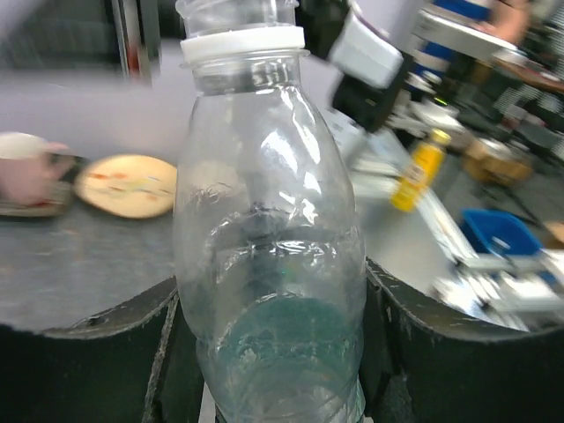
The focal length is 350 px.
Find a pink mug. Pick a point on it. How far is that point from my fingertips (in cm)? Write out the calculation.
Where the fingertips would meet: pixel (283, 255), depth ≈ 14.9 cm
Pink mug: pixel (28, 172), depth ≈ 58.6 cm
Forward = object depth − fingertip depth = 58.6 − 14.9 = 43.7 cm
Right of the fingertips ≈ -44.3 cm
Down from the fingertips ≈ -8.8 cm
Distance = √(forward² + right² + down²) = √(43.7² + (-44.3)² + (-8.8)²) = 62.8 cm
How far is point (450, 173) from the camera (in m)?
2.897
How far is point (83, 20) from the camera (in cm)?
20.9
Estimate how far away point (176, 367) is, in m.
0.087
